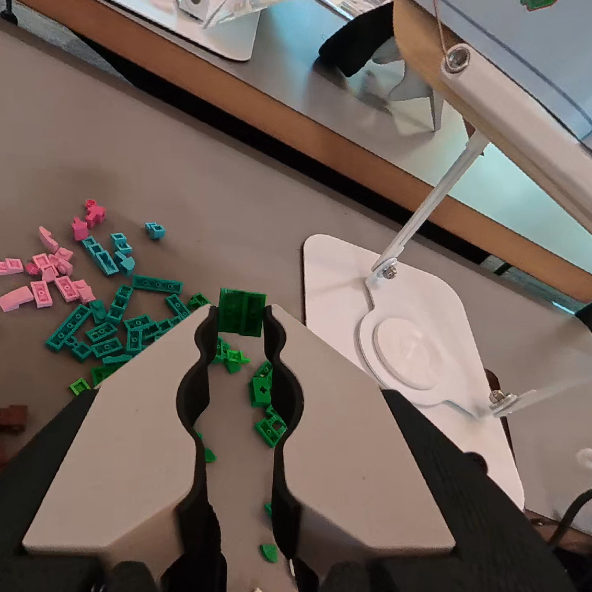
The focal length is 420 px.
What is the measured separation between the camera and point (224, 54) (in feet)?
1.345

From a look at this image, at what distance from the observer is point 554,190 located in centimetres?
22.8

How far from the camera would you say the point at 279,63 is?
467mm

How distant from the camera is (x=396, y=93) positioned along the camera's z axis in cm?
53.4

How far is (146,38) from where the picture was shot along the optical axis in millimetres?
382

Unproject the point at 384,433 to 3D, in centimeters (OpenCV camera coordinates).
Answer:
(1.7, 2.8, 8.4)

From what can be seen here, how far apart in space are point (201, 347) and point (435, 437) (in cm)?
6.0

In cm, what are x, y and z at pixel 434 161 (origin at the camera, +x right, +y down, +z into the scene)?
(14.1, -13.6, 49.3)

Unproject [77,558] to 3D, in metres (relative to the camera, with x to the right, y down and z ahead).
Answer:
(-0.033, 0.039, 0.054)

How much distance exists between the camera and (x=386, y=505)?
0.225 feet

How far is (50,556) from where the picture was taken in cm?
5.4

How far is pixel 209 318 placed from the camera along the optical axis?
0.398 feet

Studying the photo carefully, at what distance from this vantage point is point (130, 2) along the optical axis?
385 mm
